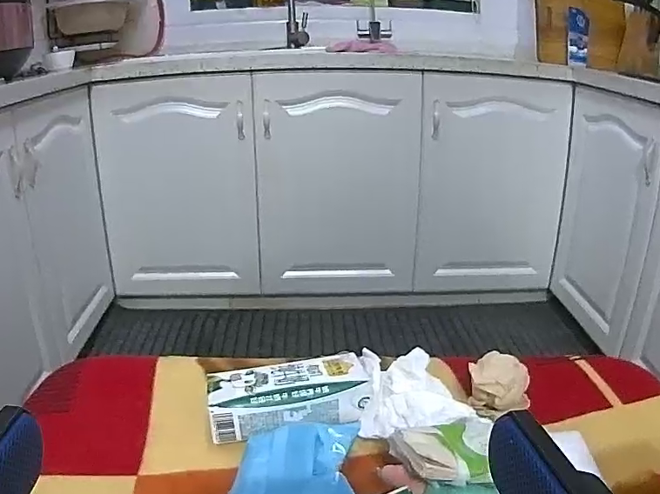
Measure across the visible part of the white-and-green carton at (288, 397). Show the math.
Real size ≈ 11.3 cm
Opposite edges: (208, 410), (368, 385)
Size in pixels = √((368 − 208)² + (410 − 385)²) = 162 px
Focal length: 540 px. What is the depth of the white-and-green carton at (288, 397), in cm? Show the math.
Depth = focal length × real size ÷ size in pixels = 540 × 11.3 ÷ 162 = 37.7 cm
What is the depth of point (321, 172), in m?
1.426
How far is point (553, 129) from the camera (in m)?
1.327
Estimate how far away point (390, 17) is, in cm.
170.9
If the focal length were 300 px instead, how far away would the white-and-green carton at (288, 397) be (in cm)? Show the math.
Depth = focal length × real size ÷ size in pixels = 300 × 11.3 ÷ 162 = 20.9 cm
